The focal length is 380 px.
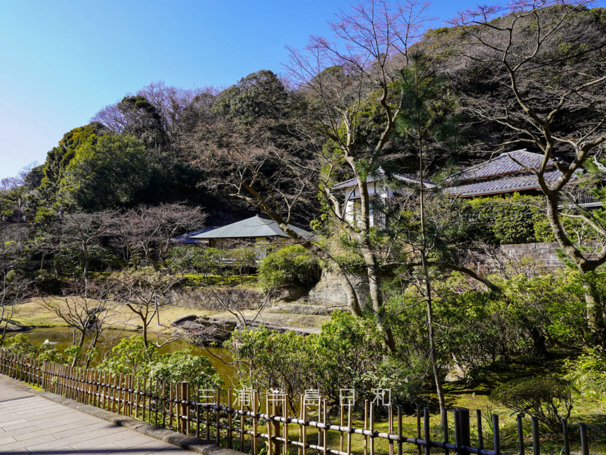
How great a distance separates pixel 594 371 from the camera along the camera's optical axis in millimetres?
4866

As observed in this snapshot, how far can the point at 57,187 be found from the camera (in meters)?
27.4

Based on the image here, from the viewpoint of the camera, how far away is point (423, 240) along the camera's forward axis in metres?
4.39

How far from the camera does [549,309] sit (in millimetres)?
5627

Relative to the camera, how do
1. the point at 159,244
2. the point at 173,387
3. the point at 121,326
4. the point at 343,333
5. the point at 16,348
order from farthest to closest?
1. the point at 159,244
2. the point at 121,326
3. the point at 16,348
4. the point at 343,333
5. the point at 173,387

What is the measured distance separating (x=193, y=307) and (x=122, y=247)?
8877mm

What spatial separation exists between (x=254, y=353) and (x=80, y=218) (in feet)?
63.4

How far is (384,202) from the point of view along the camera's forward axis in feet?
17.4

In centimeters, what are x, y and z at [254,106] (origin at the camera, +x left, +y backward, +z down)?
(332, -2599, -831)

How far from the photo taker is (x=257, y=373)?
5431 millimetres

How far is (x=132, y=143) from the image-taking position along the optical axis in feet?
85.8

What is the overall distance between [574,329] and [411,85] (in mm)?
4281

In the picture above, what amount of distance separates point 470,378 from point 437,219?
260 cm

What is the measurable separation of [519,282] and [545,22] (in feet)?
19.4

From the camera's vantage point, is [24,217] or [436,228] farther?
[24,217]

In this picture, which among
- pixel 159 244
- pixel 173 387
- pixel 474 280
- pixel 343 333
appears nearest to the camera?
pixel 173 387

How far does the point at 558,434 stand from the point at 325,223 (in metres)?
10.2

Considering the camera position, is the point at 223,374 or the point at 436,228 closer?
the point at 436,228

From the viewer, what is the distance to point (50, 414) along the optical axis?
15.4 ft

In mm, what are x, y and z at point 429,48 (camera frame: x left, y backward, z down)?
(-3007, -9144, -4261)

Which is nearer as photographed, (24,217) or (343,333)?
(343,333)

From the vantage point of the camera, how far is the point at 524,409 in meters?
3.63

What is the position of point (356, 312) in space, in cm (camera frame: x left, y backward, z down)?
(-91, -649, 145)
